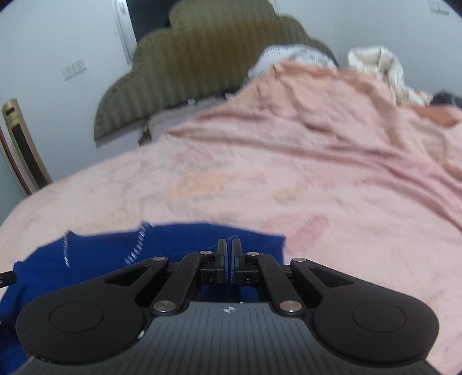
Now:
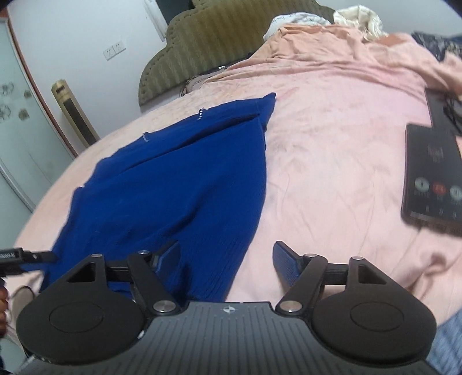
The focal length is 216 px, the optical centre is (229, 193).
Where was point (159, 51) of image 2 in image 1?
[122, 76]
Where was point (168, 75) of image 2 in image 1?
[129, 106]
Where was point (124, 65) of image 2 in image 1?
[82, 89]
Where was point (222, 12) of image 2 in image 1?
[201, 36]
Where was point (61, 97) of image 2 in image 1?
[10, 121]
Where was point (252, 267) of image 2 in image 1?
out of view
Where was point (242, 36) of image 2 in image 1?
[220, 67]
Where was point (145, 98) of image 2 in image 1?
[101, 131]
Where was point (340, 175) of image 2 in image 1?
out of view
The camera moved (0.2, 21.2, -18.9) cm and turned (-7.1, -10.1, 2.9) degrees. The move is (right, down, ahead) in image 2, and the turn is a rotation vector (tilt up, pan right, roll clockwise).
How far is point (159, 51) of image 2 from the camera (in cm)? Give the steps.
Same point in image 1: (122, 76)
Lens distortion: too large to triangulate
Depth by eye: about 128.3 cm
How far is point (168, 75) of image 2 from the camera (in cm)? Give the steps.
Same point in image 1: (129, 106)
Lens distortion: too large to triangulate
Depth by eye: about 139.8 cm
